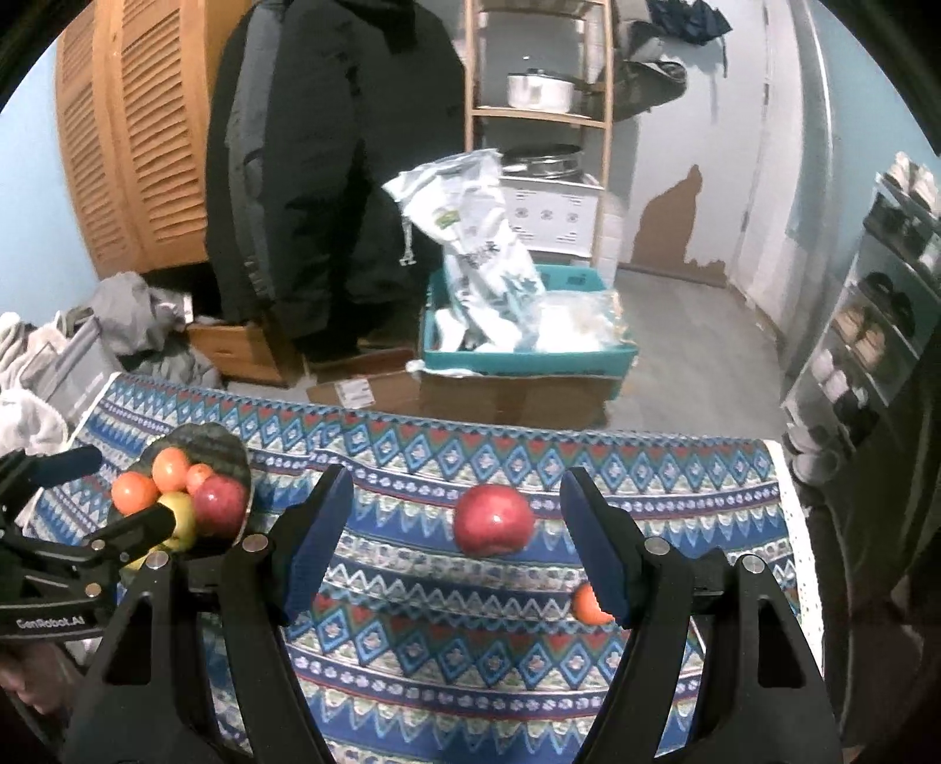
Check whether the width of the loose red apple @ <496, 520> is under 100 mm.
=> yes
